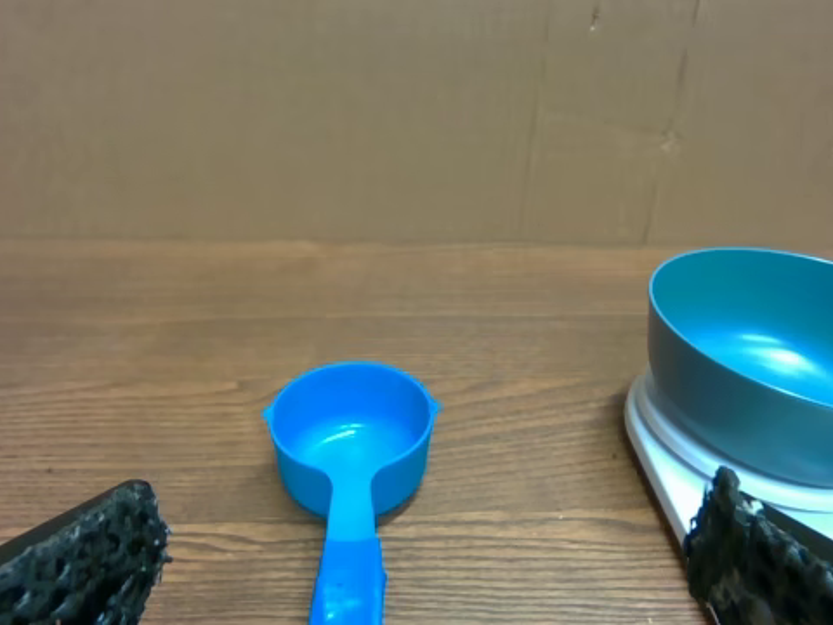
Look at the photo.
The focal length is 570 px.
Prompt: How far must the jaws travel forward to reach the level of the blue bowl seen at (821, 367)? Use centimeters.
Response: Around 23.5 centimeters to go.

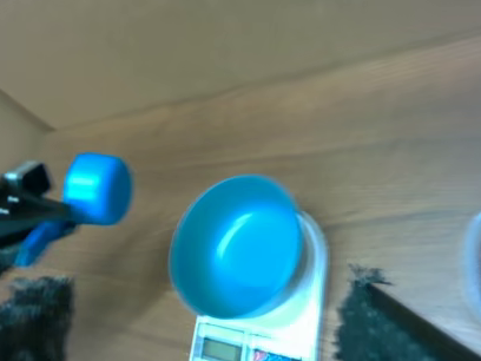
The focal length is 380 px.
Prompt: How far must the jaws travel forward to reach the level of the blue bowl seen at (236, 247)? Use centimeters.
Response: Around 33.5 centimeters to go.

